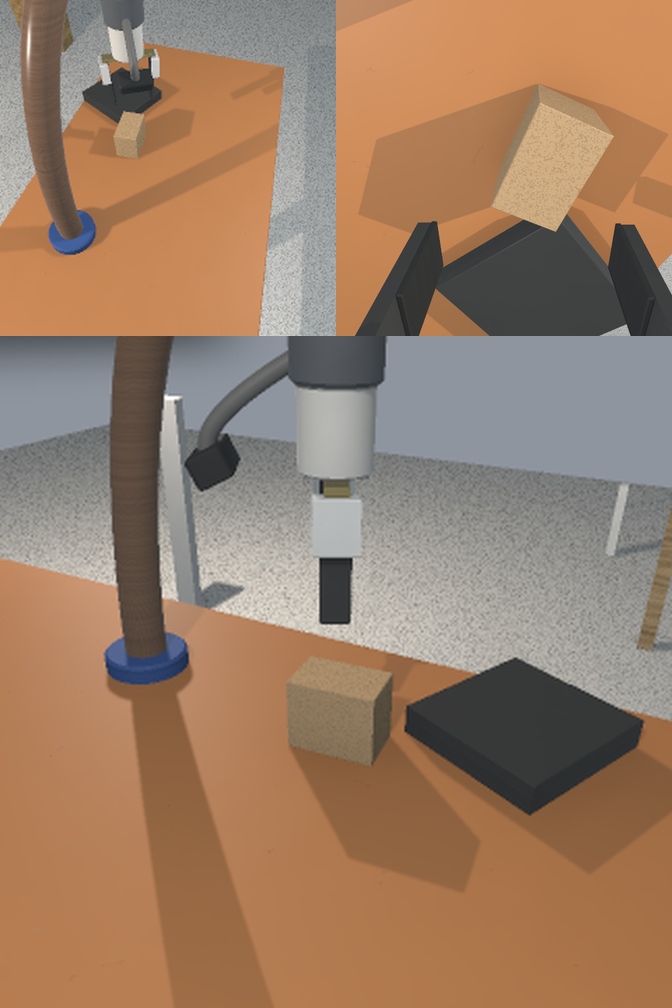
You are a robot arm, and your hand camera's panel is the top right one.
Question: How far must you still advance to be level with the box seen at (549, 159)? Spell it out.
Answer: three inches

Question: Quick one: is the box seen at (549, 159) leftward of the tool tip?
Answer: no

